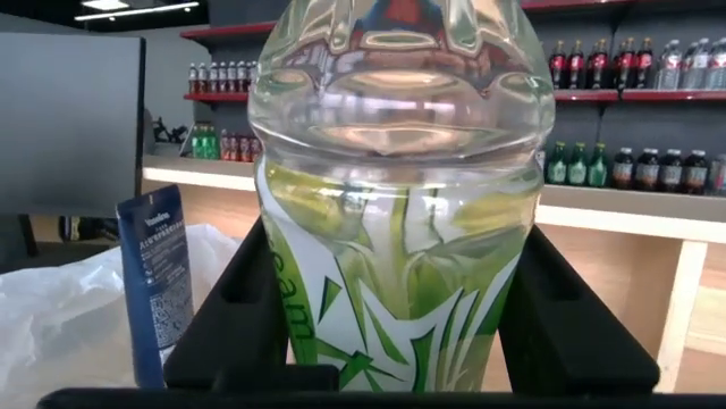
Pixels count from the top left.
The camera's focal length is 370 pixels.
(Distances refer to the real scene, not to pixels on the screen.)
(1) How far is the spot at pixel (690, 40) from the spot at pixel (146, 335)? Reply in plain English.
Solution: They're about 1972 mm apart.
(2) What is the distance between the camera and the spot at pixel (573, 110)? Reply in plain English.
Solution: 1662 mm, roughly.
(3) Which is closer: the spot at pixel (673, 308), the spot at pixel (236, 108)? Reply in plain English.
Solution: The spot at pixel (673, 308) is in front.
